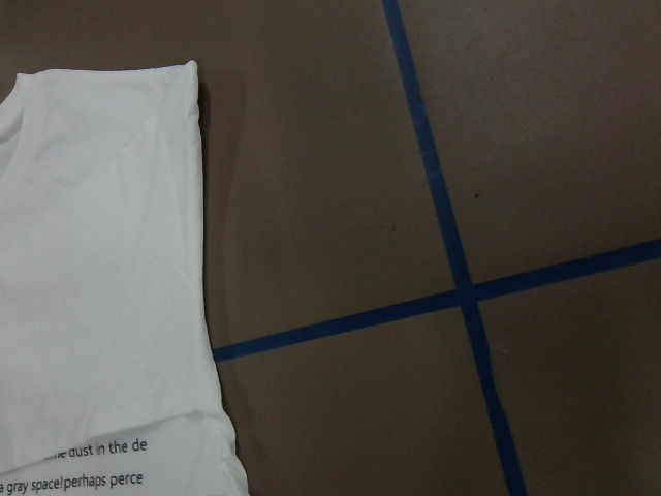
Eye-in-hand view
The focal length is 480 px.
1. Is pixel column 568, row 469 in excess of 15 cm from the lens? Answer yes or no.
Yes.
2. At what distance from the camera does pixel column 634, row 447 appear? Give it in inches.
9.9 in.
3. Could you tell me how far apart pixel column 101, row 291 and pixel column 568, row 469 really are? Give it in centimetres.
34.8 cm.
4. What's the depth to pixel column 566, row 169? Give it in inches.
11.0 in.
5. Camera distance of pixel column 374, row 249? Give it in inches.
12.3 in.
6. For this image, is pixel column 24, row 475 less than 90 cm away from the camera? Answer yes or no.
Yes.
